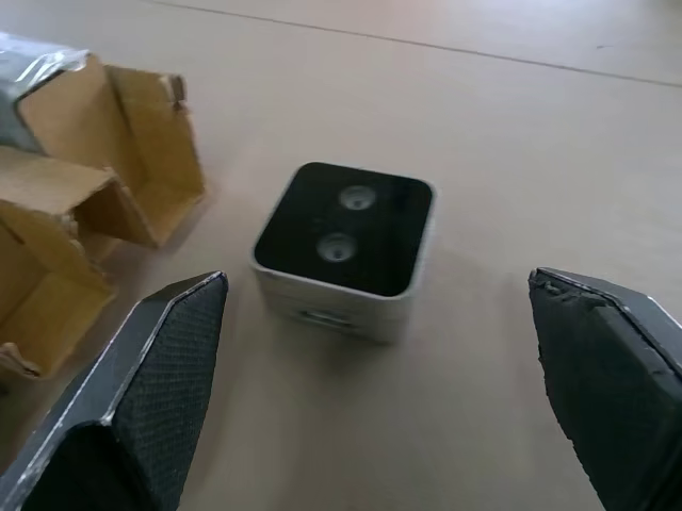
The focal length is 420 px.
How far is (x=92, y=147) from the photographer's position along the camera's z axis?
105mm

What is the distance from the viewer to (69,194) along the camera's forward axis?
0.283 feet

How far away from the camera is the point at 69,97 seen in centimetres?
9.6

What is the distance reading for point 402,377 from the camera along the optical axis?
94 millimetres

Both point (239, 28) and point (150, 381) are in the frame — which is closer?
point (150, 381)

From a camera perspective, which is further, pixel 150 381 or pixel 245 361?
pixel 245 361

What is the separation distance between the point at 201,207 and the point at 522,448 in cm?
10.3

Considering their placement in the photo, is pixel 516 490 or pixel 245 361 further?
pixel 245 361

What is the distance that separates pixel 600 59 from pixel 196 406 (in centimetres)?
19.3

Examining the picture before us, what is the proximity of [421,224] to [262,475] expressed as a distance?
61mm

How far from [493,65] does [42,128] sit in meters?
0.16

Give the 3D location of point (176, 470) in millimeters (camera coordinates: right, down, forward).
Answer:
(-26, 35, 69)

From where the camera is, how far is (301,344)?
0.329ft

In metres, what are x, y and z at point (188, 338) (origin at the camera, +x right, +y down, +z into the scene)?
(-0.027, 0.015, 0.077)

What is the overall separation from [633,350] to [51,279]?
12.3cm

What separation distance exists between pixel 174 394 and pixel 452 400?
0.183 feet

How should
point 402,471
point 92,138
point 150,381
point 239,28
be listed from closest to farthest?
point 150,381 < point 402,471 < point 92,138 < point 239,28

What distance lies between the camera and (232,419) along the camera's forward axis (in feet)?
0.29

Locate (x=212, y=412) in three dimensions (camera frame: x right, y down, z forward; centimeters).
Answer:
(-2.7, 3.4, 9.0)

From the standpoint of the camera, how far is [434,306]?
0.338 ft

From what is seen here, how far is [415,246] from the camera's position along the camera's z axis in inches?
3.46

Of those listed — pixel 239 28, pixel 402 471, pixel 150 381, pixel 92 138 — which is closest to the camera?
pixel 150 381

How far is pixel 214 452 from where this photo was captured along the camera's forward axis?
8.5 cm
